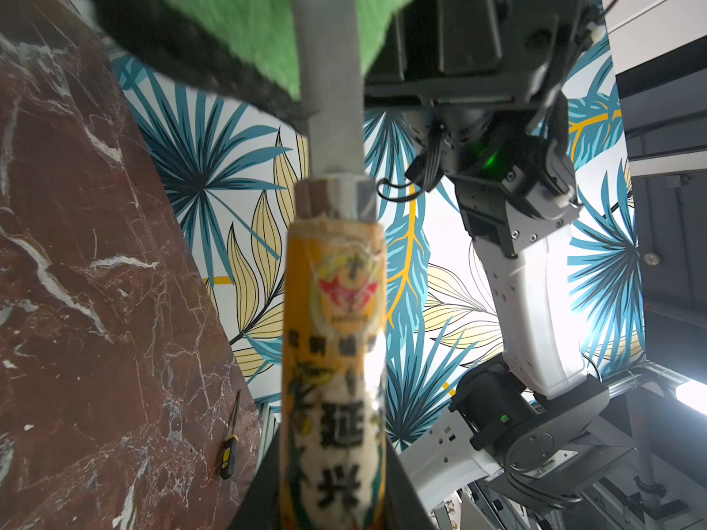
Query: Which is the more faraway one, the point at <561, 500> or the point at <631, 268>?
Result: the point at <631, 268>
Query: does the point at <600, 456> exceed 100 cm in distance from the camera
Result: no
Query: For the log: distance between the point at <18, 255> and the point at <512, 289>?
Result: roughly 41.3 cm
Query: Depth check: which is nearer the camera, the point at <18, 255> or the point at <100, 404>?
Result: the point at <18, 255>
Query: Judge whether the point at <512, 289> lies more than 60 cm away from the camera.
Result: no
Query: Quick one: depth of the point at <593, 478>?
Result: roughly 61.8 cm
